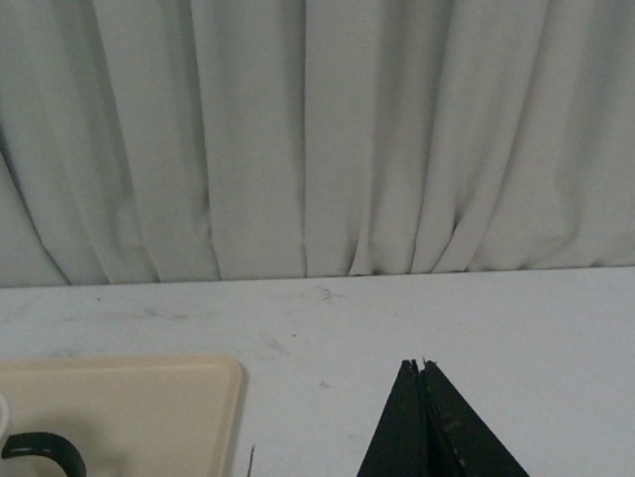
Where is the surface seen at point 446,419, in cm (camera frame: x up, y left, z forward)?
(-2.8, -2.0, 7.7)

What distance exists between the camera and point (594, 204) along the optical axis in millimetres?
558

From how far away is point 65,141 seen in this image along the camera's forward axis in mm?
500

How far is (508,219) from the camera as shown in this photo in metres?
0.58

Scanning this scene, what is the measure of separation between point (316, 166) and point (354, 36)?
0.13 meters

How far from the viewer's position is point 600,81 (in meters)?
0.49

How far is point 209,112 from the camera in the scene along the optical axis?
1.577 ft

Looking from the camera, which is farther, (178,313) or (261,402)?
(178,313)

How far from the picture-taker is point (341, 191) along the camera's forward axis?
537mm

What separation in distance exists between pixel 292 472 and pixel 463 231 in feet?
1.06

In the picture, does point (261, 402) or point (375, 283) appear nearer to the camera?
point (261, 402)

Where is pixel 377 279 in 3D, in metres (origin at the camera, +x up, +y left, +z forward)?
(-0.050, -0.074, 0.625)

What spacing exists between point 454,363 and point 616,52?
332mm

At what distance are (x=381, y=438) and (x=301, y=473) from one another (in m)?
0.35

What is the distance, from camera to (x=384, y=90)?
47.9 cm

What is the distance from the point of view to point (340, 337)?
530 millimetres

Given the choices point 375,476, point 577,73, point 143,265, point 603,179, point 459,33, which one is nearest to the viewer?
point 375,476

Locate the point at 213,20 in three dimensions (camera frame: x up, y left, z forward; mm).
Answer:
(181, 86, 439)

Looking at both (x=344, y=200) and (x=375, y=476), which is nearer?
(x=375, y=476)

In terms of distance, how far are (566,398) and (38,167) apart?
21.86 inches

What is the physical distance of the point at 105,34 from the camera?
0.45 meters

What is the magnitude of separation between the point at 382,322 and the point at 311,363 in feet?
0.32

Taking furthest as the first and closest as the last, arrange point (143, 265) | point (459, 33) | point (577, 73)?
point (143, 265), point (577, 73), point (459, 33)
